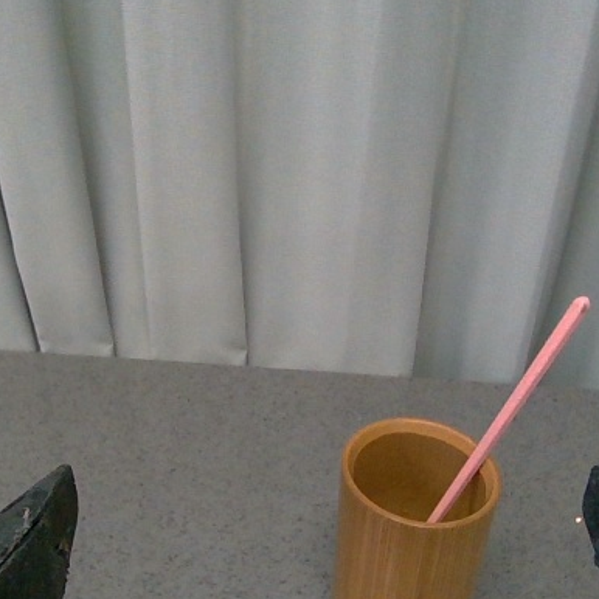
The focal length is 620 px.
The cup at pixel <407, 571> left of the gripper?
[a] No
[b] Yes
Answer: [a] No
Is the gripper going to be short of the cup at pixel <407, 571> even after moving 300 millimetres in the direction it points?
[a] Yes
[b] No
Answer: [b] No
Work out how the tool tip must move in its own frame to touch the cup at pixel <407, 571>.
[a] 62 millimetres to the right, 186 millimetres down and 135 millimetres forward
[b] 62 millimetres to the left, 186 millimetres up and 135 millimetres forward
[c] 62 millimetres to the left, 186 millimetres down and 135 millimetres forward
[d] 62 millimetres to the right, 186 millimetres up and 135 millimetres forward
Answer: [a] 62 millimetres to the right, 186 millimetres down and 135 millimetres forward
